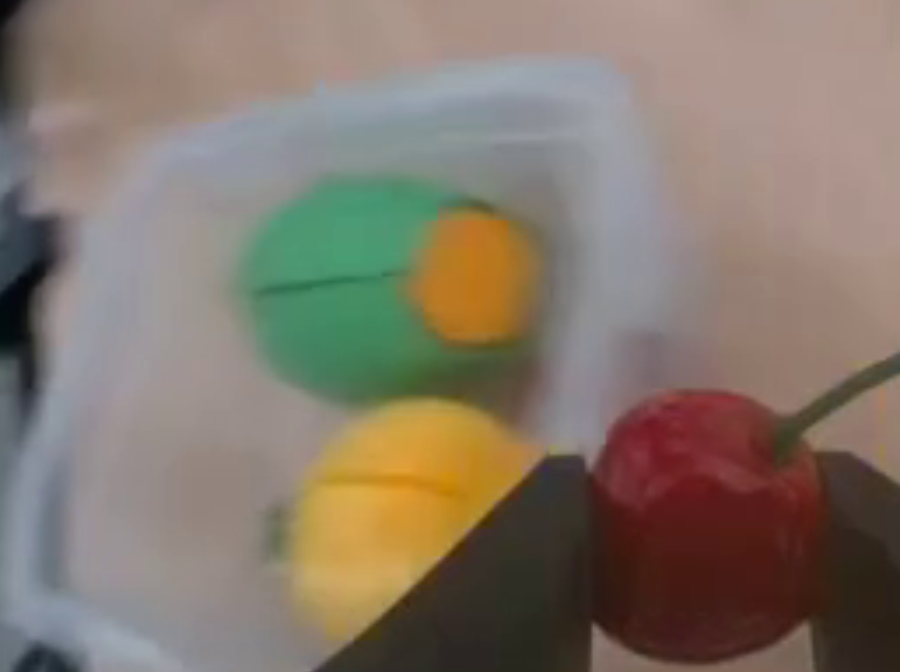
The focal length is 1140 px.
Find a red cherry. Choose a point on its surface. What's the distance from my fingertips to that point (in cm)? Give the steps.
Where the fingertips would meet: at (708, 492), depth: about 10.9 cm
Red cherry: at (709, 523), depth: about 9.5 cm
Ahead = object depth - fingertip depth = 9.5 - 10.9 = -1.4 cm
Right of the fingertips: about -0.1 cm
Down from the fingertips: about 0.0 cm
Straight-line distance = sqrt(ahead^2 + right^2 + down^2) = sqrt((-1.4)^2 + (-0.1)^2 + 0.0^2) = 1.4 cm
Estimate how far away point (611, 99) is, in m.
0.270
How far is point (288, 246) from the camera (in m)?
0.249
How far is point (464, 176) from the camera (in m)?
0.279
